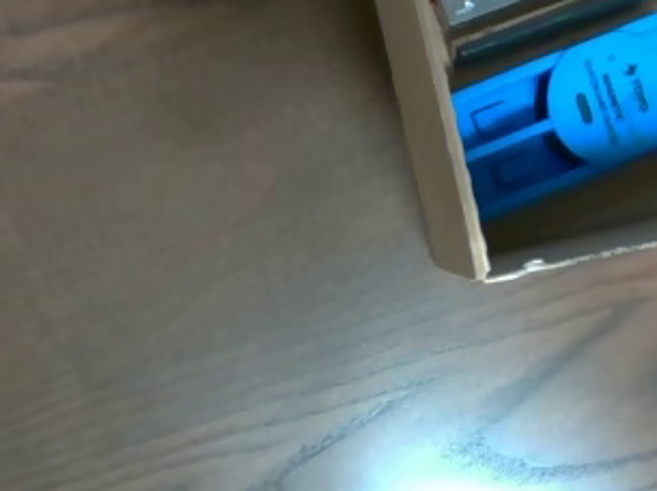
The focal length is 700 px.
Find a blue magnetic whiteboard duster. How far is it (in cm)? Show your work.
Location: (642, 87)
Endpoints: (586, 44), (632, 158)
Apparent span = √((632 - 586)² + (158 - 44)²) = 123 px
Real span ≈ 4.9 cm
Distance = focal length × real span / apparent span = 700 × 4.9 / 123 = 27.9 cm
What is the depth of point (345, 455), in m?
0.319
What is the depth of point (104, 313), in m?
0.302
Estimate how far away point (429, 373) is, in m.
0.318
